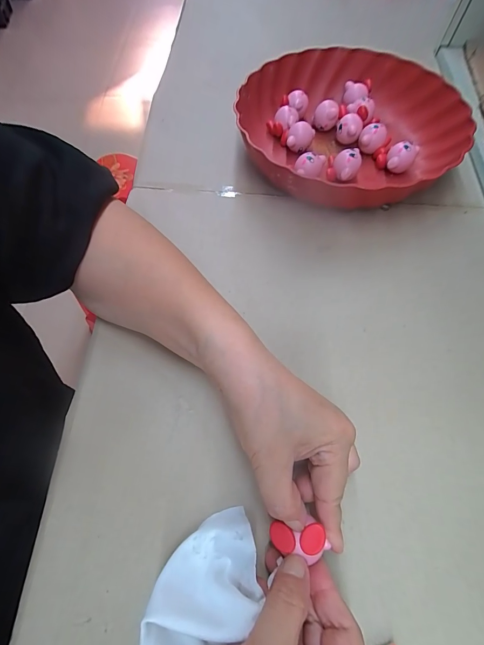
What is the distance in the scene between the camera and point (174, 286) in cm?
21.4

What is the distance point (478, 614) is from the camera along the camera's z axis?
182mm

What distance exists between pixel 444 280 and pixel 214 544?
1.014 ft

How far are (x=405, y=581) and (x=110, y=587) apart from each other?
191mm

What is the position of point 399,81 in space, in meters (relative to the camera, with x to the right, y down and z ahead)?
(0.194, -0.296, 0.422)

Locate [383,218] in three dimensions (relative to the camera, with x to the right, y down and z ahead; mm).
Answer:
(155, -111, 357)

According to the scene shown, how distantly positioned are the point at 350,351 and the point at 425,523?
13.4 cm

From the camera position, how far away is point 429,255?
330 millimetres

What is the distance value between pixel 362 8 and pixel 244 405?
2.892ft

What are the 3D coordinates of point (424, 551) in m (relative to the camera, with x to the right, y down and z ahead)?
(0.123, 0.155, 0.197)

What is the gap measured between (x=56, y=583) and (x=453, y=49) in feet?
2.63

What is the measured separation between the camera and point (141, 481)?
20.9cm

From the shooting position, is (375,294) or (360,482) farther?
(375,294)

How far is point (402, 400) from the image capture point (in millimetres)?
251

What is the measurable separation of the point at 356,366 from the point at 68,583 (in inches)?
10.25

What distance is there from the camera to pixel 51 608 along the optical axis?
0.17m

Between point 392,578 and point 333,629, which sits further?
point 392,578

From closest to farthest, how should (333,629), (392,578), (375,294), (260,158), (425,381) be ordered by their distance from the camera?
(333,629) < (392,578) < (425,381) < (375,294) < (260,158)

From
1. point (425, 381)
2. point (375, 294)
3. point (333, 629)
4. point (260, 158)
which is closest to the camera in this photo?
point (333, 629)

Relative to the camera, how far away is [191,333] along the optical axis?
20.0 centimetres

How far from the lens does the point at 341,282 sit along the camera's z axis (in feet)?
0.99

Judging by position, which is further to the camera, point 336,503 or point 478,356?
point 478,356

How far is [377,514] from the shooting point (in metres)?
0.21
